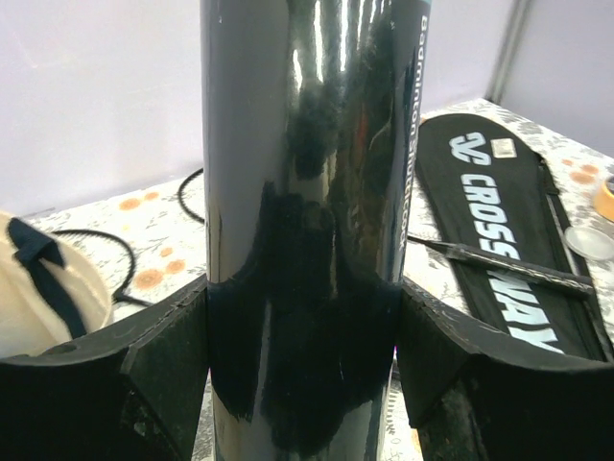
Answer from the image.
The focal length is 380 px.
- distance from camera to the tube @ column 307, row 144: 3.5 inches.
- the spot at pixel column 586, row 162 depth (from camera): 27.8 inches.
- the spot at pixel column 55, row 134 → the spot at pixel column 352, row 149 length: 26.2 inches.
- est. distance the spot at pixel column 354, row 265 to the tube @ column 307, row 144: 1.3 inches.
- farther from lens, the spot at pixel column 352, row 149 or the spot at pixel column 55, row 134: The spot at pixel column 55, row 134.
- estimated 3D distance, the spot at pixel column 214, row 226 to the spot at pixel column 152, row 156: 25.6 inches.
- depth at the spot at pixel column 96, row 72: 22.3 inches.
